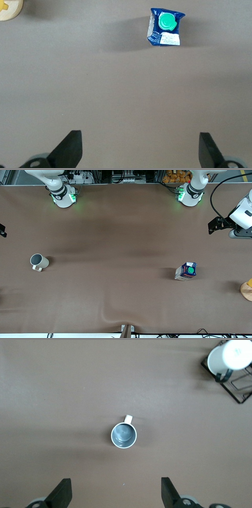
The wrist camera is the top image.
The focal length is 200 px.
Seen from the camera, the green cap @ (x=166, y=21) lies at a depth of 15 inches.
